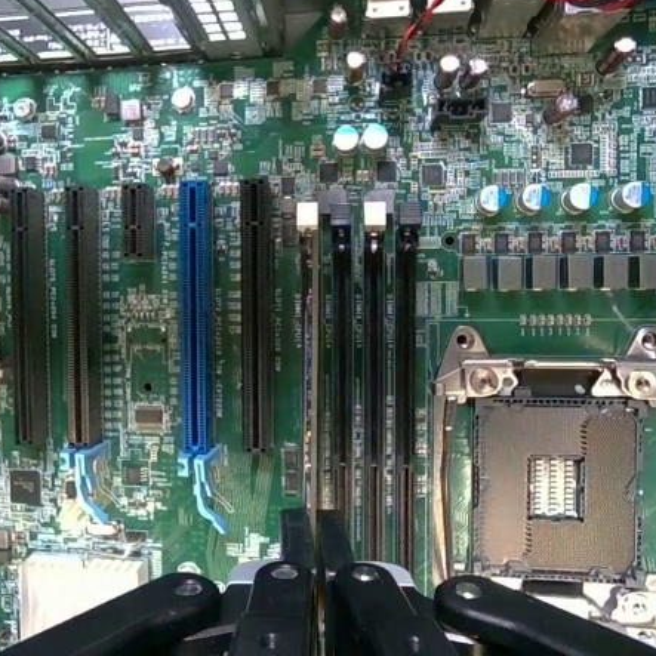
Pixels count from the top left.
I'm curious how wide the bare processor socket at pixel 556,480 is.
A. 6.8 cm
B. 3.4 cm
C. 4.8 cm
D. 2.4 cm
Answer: C
